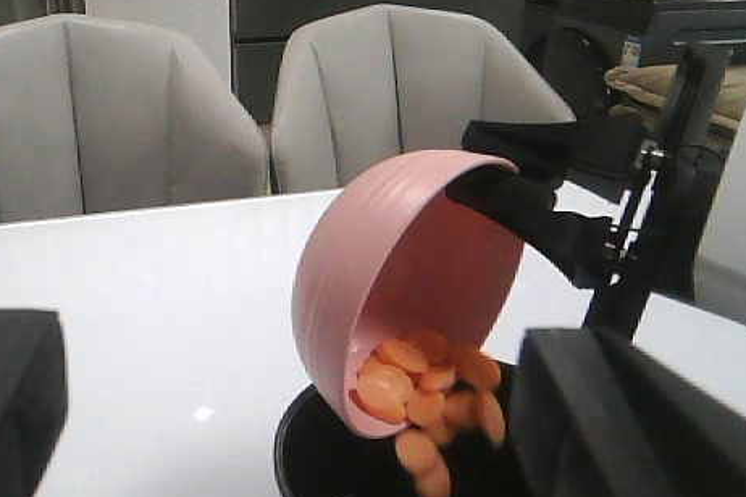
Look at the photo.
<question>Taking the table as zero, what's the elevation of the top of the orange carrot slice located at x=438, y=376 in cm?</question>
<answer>Its top is 13 cm up.</answer>
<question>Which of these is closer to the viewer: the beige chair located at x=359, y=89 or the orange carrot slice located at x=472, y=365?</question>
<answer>The orange carrot slice is in front.</answer>
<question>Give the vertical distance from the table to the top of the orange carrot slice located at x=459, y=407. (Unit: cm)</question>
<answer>Its top is 12 cm up.</answer>
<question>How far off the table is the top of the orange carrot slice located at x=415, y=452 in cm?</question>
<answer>Its top is 10 cm up.</answer>
